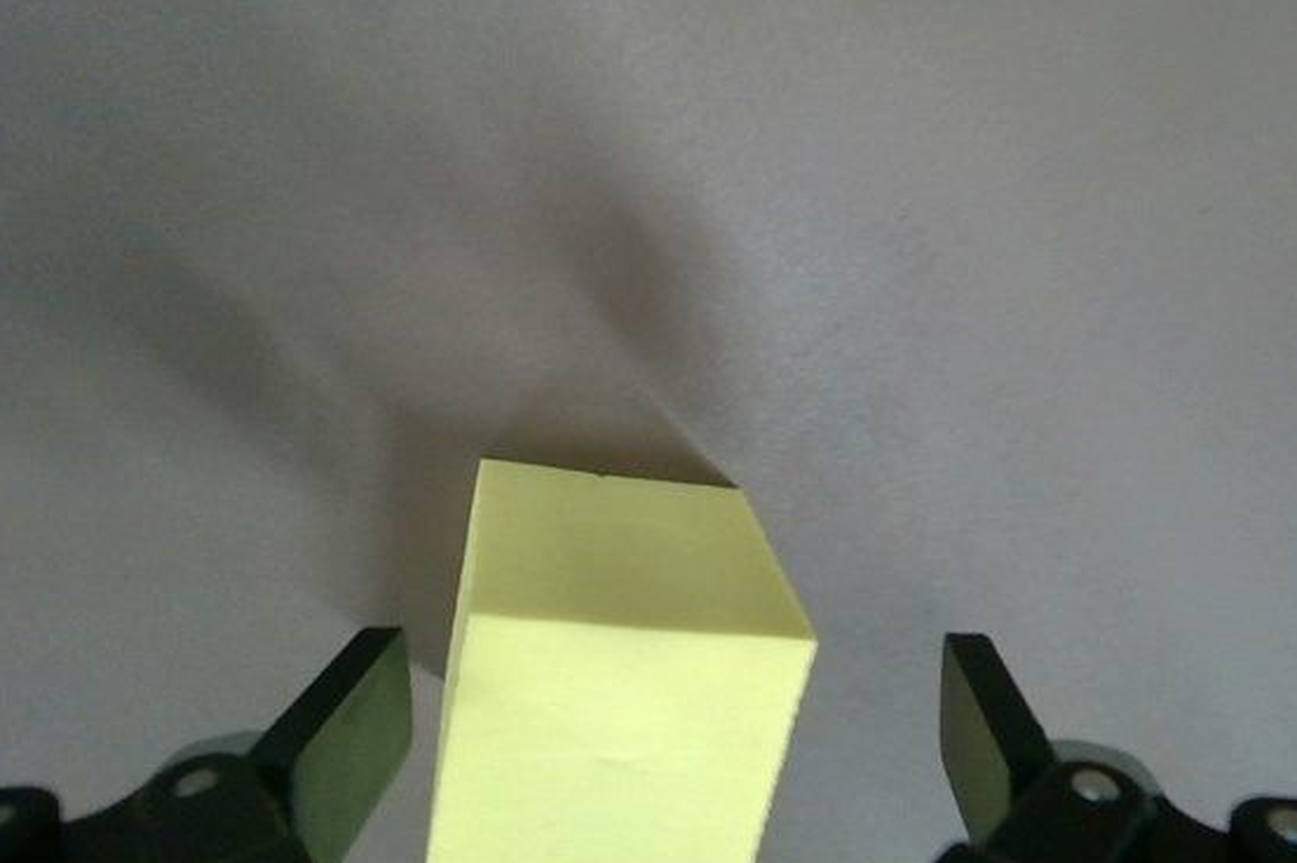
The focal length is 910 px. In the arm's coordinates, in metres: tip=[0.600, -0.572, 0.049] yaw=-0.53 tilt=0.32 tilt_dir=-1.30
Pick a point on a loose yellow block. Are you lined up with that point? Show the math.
Loose yellow block: pixel (622, 704)
Going straight down, the gripper lands at: (675, 684)
Gap right in the picture: about -0.011 m
Gap up in the picture: about 0.003 m
Picture right, in the arm's axes = (cos(yaw), sin(yaw)) = (cos(-0.53), sin(-0.53)) = (0.863, -0.506)
Picture up, in the arm's axes = (-sin(yaw), cos(yaw)) = (0.506, 0.863)
Move = gap right * picture right + gap up * picture up = -0.011 * (0.863, -0.506) + 0.003 * (0.506, 0.863) = (-0.008, 0.008) m
New position = tip + move = (0.600, -0.572) + (-0.008, 0.008) = (0.592, -0.564) m
Length of the move = sqrt((-0.008)^2 + 0.008^2) = 0.011 m
Lined up (within 0.02 m)? 0.011 < 0.02, so yes
